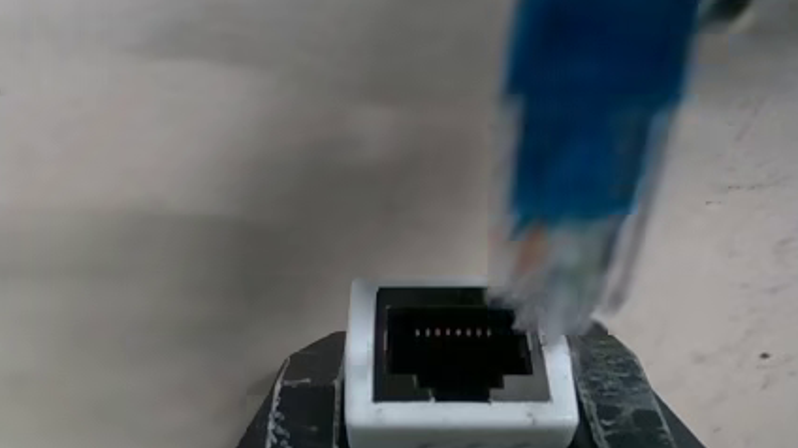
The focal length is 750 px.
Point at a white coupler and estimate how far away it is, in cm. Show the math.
Pixel: (456, 418)
Edge pixels: (345, 428), (574, 428)
Size in pixels = 574 - 345 = 229 px
Actual size ~ 2.1 cm
Distance = focal length * actual size / size in pixels = 750 * 2.1 / 229 = 6.9 cm
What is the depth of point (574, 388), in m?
0.073
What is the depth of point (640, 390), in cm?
7.3
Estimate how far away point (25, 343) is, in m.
0.100
